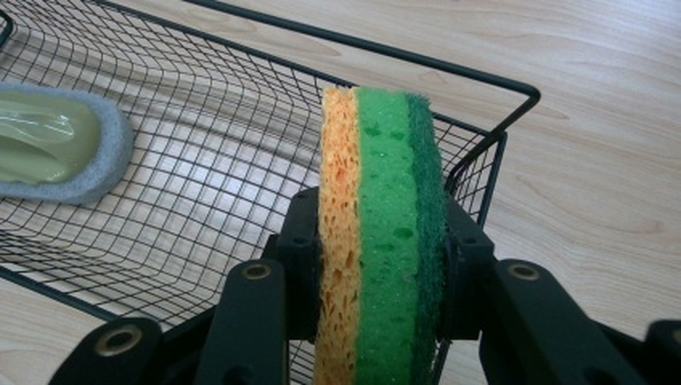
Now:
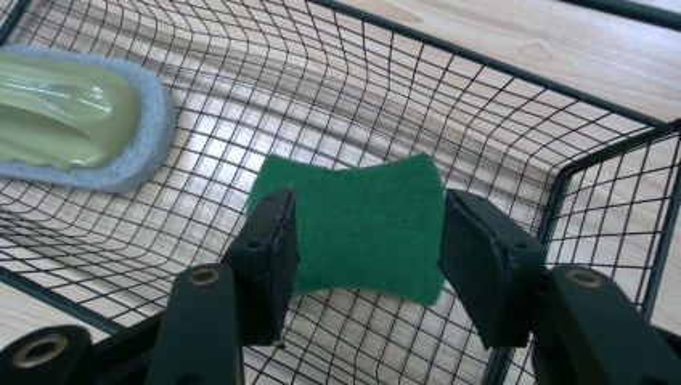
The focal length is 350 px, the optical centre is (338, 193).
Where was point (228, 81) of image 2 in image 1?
[178, 107]
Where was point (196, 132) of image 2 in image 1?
[151, 151]
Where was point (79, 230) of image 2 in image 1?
[46, 237]
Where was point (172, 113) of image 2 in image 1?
[129, 135]
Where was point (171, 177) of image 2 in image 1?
[128, 189]
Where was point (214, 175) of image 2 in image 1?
[166, 186]
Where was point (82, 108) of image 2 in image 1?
[49, 133]
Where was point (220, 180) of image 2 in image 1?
[171, 190]
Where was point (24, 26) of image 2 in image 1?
[0, 64]
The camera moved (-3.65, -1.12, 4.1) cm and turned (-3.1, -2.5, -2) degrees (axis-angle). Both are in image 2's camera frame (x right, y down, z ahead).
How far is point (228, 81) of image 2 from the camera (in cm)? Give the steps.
Match in image 1: (178, 107)
Lens distortion: small
Corrected for the turn = (178, 107) rotated by (3.1, 2.5, 2) degrees = (197, 83)
Parallax in x = 197 - 228 = -31 px
Pixels from centre = 197 - 338 = -141 px
Depth = (focal length · move right - pixels from centre · move ahead) / parallax = (350 · (-3.65) - (-141) · 4.1) / (-31) = (-1277.5 - (-578.1)) / (-31) = -699.4 / (-31) = 22.6 cm
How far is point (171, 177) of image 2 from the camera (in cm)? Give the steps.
Match in image 1: (128, 189)
Lens distortion: small
Corrected for the turn = (128, 189) rotated by (3.1, 2.5, 2) degrees = (148, 163)
Parallax in x = 148 - 171 = -23 px
Pixels from centre = 148 - 338 = -190 px
Depth = (focal length · move right - pixels from centre · move ahead) / parallax = (350 · (-3.65) - (-190) · 4.1) / (-23) = (-1277.5 - (-779)) / (-23) = -498.5 / (-23) = 21.7 cm
